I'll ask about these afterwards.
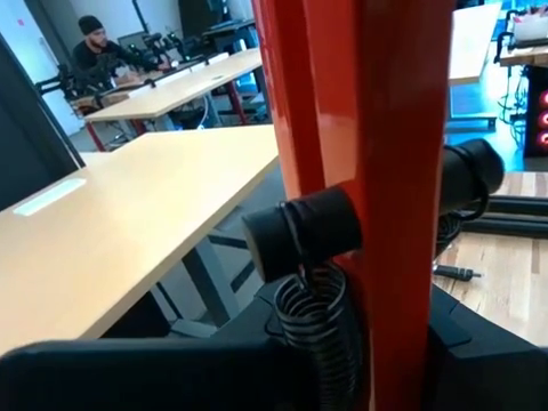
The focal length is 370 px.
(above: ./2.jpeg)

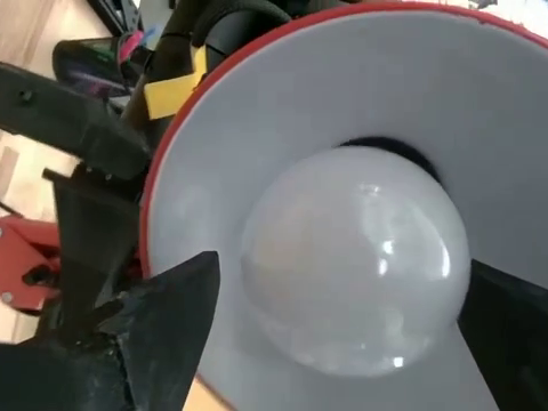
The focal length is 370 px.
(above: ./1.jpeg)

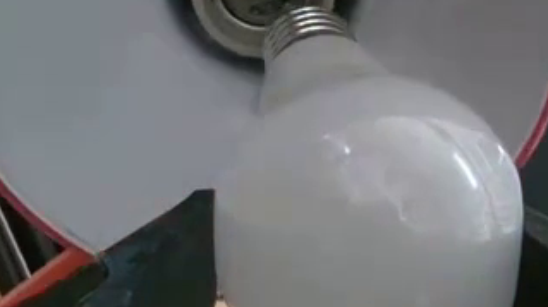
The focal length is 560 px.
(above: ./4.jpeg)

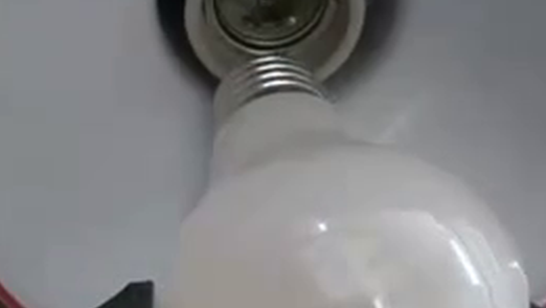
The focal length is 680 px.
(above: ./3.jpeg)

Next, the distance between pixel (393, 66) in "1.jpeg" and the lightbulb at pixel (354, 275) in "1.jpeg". Looks like 5.5 centimeters.
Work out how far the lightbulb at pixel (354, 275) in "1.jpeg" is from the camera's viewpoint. The lightbulb at pixel (354, 275) in "1.jpeg" sits about 8.6 centimeters away.
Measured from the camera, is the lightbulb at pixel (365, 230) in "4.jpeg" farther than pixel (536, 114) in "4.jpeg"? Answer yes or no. No
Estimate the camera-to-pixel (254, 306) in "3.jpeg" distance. Roughly 8.6 centimeters from the viewpoint.
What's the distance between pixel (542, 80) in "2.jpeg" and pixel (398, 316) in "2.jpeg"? 181.0 centimeters
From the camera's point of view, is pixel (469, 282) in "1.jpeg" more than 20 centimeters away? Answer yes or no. No
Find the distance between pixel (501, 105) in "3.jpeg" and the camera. The depth is 16.1 centimeters.
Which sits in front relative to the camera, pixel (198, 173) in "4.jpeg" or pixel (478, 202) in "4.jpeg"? Pixel (478, 202) in "4.jpeg", I think.
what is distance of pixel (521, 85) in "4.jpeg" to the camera Maybe 14.7 centimeters.
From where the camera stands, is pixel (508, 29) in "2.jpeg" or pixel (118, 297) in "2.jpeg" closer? Pixel (118, 297) in "2.jpeg" is nearer the lens.
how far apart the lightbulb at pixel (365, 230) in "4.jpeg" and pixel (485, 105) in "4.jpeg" Close to 8.5 centimeters.
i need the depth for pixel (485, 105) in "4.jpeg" Depth: 15.1 centimeters.
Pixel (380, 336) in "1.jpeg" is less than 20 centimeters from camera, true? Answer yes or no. Yes
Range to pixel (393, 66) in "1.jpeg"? It's 9.4 centimeters away.
